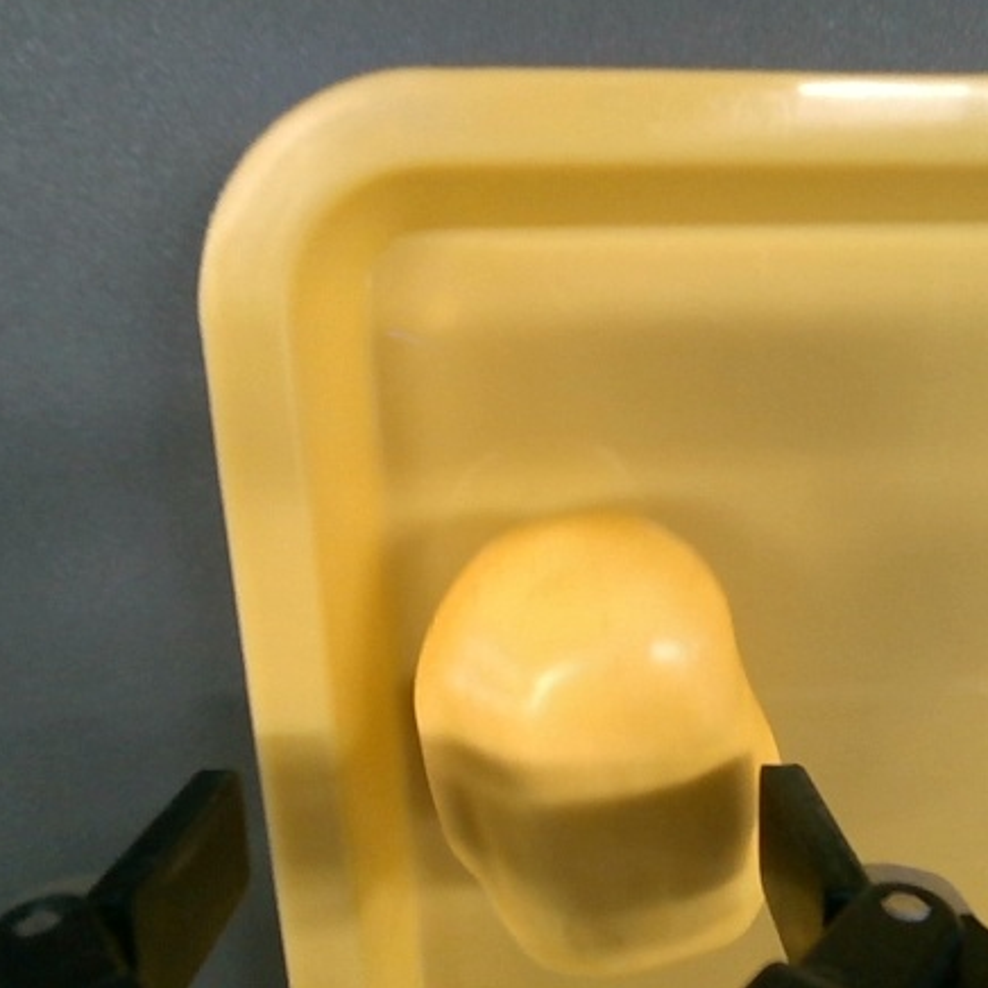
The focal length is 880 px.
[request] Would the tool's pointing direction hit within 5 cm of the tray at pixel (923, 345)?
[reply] no
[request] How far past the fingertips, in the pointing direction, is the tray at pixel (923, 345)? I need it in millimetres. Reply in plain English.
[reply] In the gripper's forward direction, the gap from the tips to the tray at pixel (923, 345) measures 29 mm.
